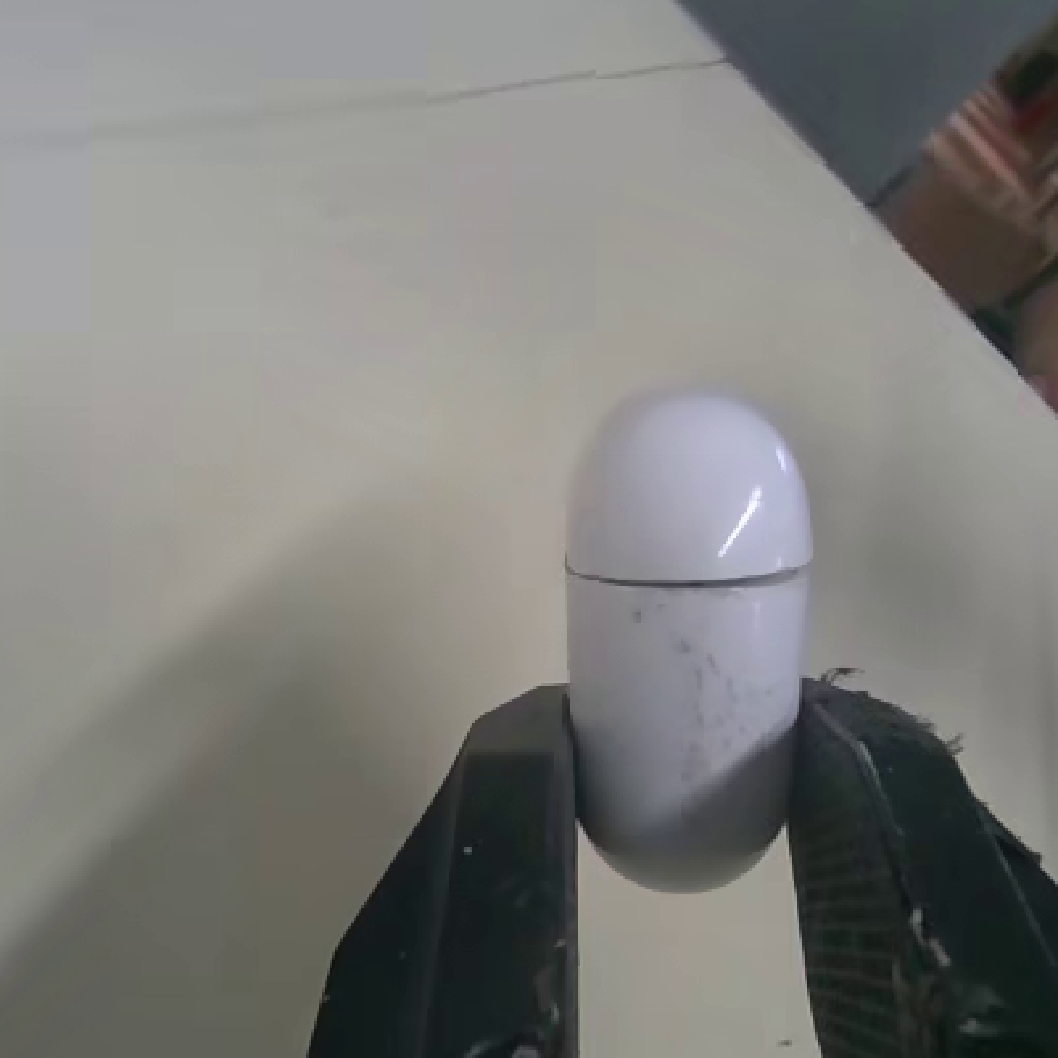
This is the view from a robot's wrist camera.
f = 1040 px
1. What's the actual width across the case?
1.9 cm
2. Whats the length of the case
A) 2.6 cm
B) 6.4 cm
C) 10.0 cm
D) 4.1 cm
D) 4.1 cm
